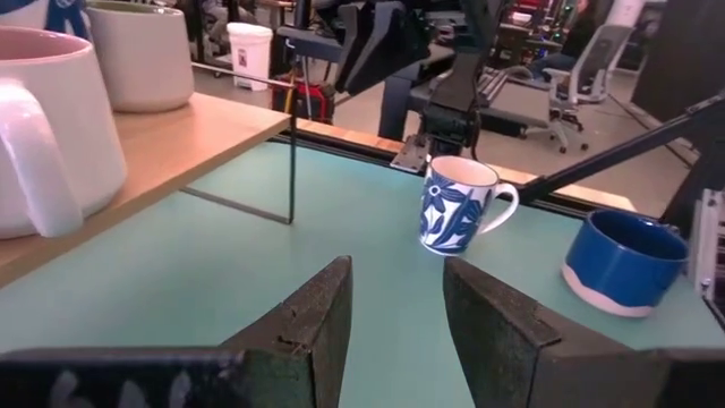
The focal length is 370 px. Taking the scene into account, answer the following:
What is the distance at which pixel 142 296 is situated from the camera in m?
0.353

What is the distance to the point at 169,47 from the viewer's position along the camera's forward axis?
0.351 m

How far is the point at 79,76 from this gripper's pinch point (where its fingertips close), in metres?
0.192

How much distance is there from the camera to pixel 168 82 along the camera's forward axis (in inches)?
14.27

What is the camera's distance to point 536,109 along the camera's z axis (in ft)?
3.350

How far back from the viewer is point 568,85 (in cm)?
341.3

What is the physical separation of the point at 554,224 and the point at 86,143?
22.90 inches

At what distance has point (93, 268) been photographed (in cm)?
37.5

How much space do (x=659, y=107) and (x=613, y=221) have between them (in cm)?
408.2

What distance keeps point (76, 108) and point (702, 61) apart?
170.57 inches

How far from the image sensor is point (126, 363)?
35 millimetres

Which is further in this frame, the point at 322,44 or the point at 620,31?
the point at 620,31

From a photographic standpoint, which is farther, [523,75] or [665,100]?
[665,100]

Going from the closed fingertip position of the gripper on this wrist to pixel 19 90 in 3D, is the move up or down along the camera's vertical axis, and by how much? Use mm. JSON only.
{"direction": "up", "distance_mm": 68}

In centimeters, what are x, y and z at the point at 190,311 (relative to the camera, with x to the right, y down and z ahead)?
(-16.6, 9.8, 34.6)

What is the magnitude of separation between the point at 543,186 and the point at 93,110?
1.921 ft

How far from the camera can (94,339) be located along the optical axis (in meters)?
0.308

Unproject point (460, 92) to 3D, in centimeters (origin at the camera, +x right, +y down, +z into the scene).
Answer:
(14.4, -17.5, 55.4)

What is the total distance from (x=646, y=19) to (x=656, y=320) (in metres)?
4.654

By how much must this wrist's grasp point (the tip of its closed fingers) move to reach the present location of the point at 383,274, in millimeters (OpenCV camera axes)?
(10, 58, 314)

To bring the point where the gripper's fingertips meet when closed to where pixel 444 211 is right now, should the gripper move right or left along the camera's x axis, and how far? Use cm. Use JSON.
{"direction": "right", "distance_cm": 8.4}

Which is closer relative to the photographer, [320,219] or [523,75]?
[320,219]

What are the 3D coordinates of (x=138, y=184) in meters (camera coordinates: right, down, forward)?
(-0.157, -0.016, 0.252)

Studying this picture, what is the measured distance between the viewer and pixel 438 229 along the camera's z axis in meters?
0.455

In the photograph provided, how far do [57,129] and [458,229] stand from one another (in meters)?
0.383

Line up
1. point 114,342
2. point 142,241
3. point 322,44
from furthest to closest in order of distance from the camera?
point 322,44
point 142,241
point 114,342

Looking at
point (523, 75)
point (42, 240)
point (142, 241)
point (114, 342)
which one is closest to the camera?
point (42, 240)
